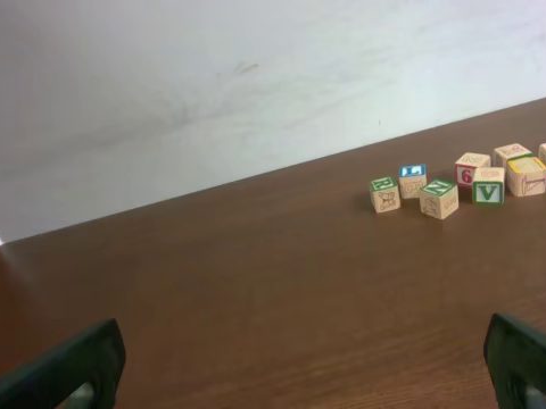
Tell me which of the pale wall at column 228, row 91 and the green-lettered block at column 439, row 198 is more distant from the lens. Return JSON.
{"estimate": "pale wall"}

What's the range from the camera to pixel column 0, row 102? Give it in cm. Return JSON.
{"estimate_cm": 57.6}

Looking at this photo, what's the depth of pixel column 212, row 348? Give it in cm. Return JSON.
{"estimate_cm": 33.5}

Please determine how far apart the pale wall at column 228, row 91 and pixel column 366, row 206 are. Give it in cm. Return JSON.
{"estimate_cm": 27.7}

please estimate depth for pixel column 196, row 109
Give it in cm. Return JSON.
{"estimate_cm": 58.0}

